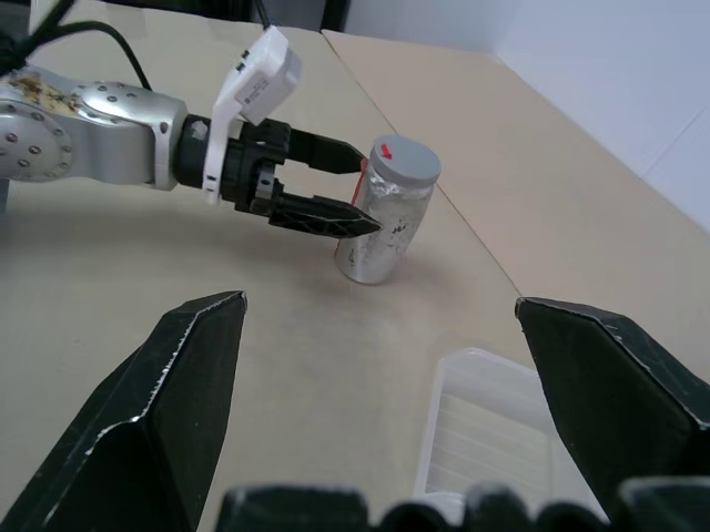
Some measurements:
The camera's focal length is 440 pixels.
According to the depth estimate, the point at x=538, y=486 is 270 mm from the camera.
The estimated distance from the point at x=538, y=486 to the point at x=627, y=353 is 249 mm.
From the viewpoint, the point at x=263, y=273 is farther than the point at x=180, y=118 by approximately 60 mm.
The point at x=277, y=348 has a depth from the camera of 294 mm.
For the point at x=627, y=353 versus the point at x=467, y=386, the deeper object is the point at x=467, y=386.
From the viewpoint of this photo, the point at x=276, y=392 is 271 mm away.
